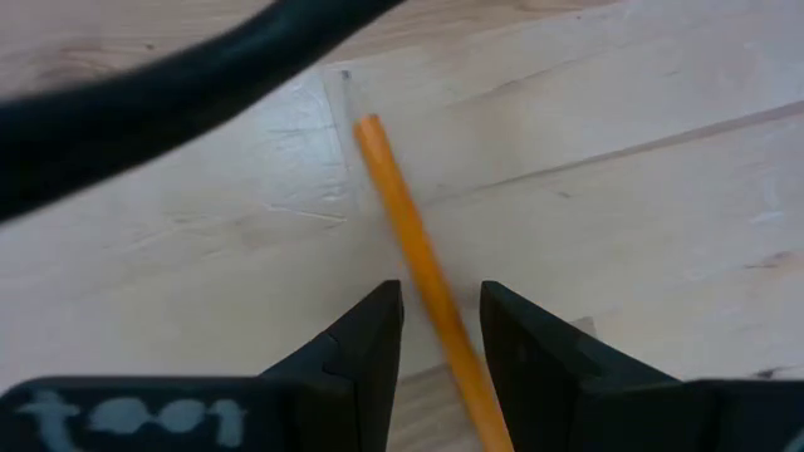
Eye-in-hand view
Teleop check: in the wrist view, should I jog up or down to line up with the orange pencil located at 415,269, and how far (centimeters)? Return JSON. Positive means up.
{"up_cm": 1.0}

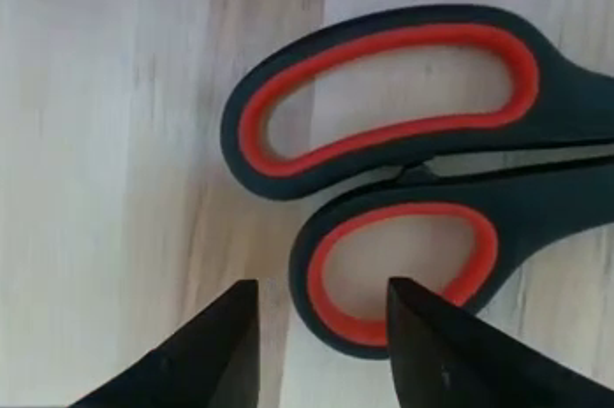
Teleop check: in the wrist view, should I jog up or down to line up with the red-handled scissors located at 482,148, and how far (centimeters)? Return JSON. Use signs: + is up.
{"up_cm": 2.5}

